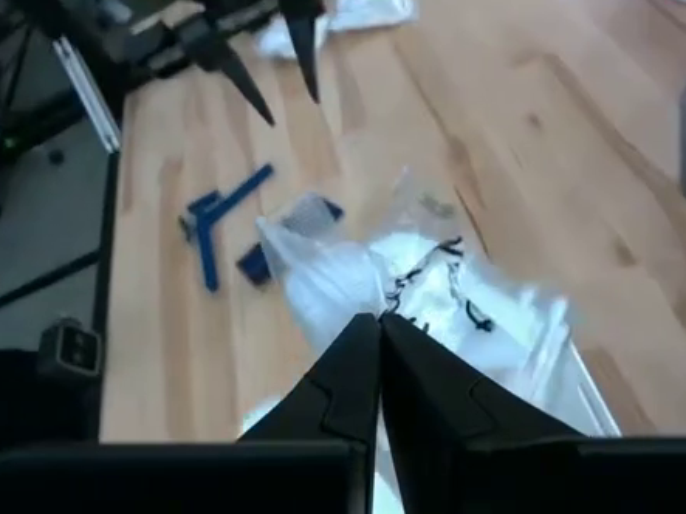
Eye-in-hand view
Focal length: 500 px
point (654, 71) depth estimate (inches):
16
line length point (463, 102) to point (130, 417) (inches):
16
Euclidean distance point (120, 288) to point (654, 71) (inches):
21
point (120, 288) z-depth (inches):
21
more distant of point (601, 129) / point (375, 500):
point (601, 129)
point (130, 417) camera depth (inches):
17
